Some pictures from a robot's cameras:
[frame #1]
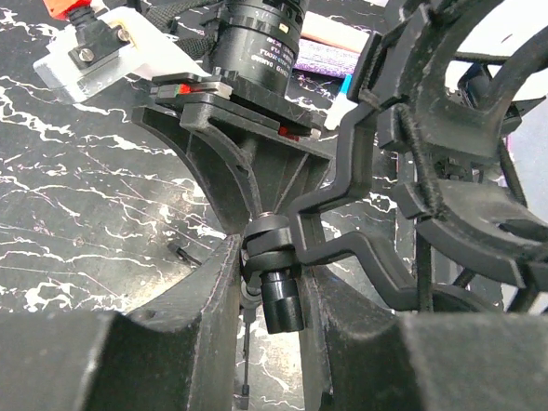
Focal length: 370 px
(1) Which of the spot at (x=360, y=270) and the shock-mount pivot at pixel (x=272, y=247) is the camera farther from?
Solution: the spot at (x=360, y=270)
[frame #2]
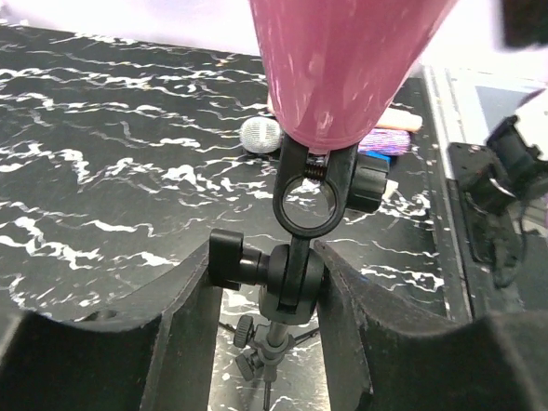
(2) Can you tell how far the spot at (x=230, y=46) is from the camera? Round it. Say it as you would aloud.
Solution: sixty-three centimetres
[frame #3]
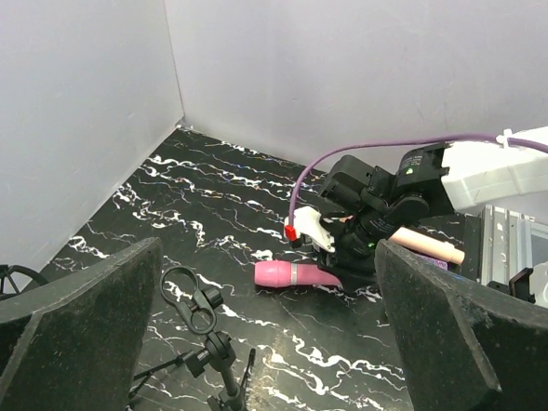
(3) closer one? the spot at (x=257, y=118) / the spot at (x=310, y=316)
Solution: the spot at (x=310, y=316)
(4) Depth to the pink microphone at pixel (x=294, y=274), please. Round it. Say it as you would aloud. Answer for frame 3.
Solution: sixty-one centimetres
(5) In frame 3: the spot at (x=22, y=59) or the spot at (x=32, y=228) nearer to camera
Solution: the spot at (x=22, y=59)
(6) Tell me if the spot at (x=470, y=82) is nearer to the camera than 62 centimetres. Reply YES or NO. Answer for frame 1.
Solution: YES
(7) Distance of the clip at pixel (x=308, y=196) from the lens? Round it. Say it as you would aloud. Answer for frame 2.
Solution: fifty centimetres
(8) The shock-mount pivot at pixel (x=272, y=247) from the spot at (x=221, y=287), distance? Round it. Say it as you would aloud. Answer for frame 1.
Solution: four centimetres
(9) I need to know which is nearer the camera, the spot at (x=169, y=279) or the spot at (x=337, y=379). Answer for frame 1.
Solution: the spot at (x=337, y=379)
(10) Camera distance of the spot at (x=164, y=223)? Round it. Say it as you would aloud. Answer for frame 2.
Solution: forty-five centimetres
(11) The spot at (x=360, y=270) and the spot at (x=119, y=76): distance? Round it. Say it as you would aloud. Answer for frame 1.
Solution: thirty-six centimetres
